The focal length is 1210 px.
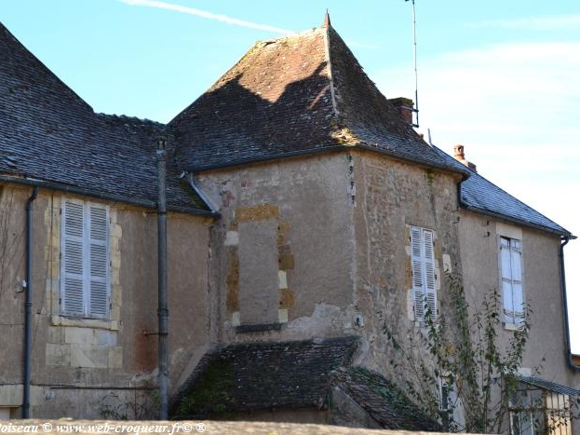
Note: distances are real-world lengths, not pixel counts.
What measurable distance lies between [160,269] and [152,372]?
1390 millimetres

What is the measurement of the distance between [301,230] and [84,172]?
312 centimetres

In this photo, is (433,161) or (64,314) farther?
(433,161)

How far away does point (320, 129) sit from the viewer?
17.4 metres

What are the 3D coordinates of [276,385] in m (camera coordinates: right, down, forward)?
(-0.18, 2.21, 15.96)

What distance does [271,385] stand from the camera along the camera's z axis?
52.5 feet

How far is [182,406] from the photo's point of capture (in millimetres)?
16291

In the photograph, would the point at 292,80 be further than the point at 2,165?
Yes

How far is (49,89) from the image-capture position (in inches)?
706

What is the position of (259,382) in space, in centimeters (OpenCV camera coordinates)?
(-41, 220, 1619)

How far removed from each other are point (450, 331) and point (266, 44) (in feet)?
18.7

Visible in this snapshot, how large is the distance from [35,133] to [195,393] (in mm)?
4143

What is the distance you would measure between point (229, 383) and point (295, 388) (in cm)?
111

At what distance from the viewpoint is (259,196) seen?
688 inches

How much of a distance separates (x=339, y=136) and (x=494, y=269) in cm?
440

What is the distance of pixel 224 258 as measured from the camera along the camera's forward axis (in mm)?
17553

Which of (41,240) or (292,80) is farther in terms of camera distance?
(292,80)

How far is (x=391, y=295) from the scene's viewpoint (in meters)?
17.0

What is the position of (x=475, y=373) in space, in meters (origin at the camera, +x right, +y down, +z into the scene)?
(2.62, 2.20, 17.12)

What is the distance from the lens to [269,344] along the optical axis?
1691 cm

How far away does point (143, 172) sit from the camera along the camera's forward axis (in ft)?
57.8
